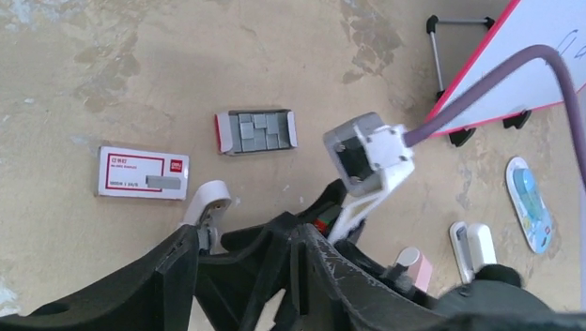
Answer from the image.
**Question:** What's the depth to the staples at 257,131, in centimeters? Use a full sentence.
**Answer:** Looking through the camera, the staples at 257,131 is about 37.2 cm away.

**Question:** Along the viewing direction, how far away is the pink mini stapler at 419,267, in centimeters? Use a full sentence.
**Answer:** The pink mini stapler at 419,267 has a depth from the camera of 45.1 cm.

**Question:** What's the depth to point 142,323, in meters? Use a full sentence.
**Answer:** Relative to the camera, point 142,323 sits at a depth of 0.079 m.

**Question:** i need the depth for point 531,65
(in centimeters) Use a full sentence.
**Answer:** The camera is separated from point 531,65 by 48.2 cm.

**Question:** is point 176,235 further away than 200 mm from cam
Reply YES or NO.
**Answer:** NO

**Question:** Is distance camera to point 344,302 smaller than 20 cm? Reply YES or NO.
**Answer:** YES

